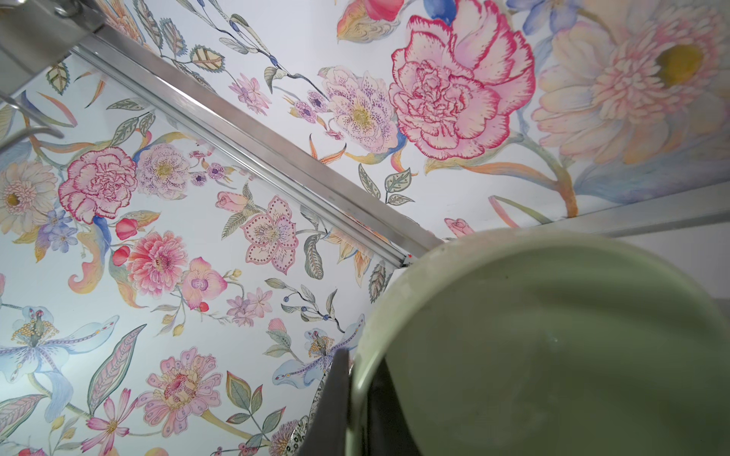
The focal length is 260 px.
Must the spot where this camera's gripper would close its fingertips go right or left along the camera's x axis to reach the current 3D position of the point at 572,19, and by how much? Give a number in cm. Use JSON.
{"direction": "right", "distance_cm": 13.4}

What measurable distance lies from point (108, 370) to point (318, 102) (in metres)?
0.645

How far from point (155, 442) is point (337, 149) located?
2.117 ft

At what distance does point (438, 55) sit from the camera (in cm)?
21.7

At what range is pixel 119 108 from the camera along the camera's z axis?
2.019 feet

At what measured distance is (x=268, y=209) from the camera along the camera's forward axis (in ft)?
2.115

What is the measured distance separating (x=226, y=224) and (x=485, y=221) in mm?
557

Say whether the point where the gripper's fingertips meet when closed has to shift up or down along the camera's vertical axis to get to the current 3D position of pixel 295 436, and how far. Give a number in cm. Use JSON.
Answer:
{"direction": "down", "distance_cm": 33.6}

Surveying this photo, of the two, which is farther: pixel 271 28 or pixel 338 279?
pixel 338 279

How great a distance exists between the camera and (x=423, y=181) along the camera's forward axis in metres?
0.367

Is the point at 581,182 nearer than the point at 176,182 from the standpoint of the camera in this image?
Yes

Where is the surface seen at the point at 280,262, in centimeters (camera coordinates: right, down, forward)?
(-18.5, 10.8, 62.5)

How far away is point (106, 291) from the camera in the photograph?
537 millimetres

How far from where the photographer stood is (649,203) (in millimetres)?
201

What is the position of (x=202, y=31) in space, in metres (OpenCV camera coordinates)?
(-0.215, -0.243, 0.358)

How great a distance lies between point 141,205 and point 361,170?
1.713 ft

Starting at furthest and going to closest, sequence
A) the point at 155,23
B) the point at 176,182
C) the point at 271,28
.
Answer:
the point at 176,182 > the point at 155,23 > the point at 271,28

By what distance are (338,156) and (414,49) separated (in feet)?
0.777

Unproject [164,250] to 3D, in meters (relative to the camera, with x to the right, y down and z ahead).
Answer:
(-0.431, 0.075, 0.575)

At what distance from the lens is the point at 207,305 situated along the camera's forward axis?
0.572 metres

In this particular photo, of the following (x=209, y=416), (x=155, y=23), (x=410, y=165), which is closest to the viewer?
(x=410, y=165)

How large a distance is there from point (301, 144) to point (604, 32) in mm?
409

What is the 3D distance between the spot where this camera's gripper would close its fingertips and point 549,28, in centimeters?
21.9

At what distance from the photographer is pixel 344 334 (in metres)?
0.623

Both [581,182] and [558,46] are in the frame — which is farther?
[581,182]

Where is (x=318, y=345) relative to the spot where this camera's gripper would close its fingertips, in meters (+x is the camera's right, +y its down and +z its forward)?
(-0.087, 0.239, 0.511)

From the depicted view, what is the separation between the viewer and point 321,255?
0.650 m
